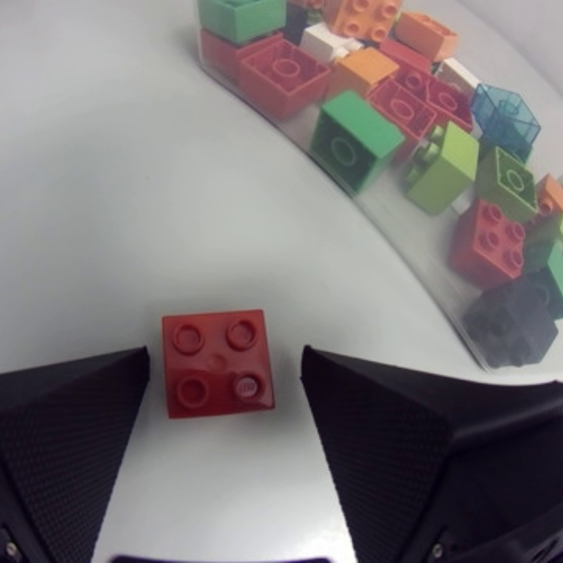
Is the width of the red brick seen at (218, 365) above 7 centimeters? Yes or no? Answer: no
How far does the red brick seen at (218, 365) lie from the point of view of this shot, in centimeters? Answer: 10.1 centimeters
